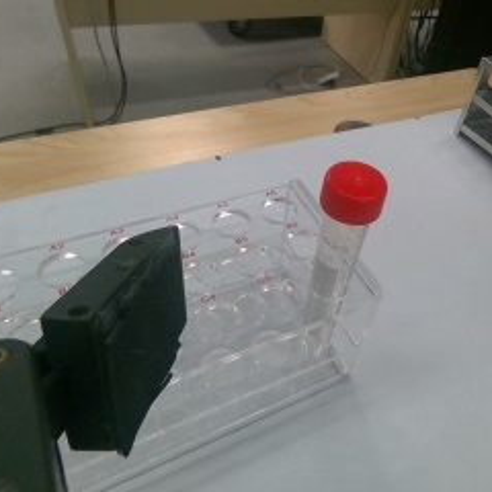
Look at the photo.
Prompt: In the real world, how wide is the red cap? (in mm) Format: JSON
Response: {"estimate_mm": 19}

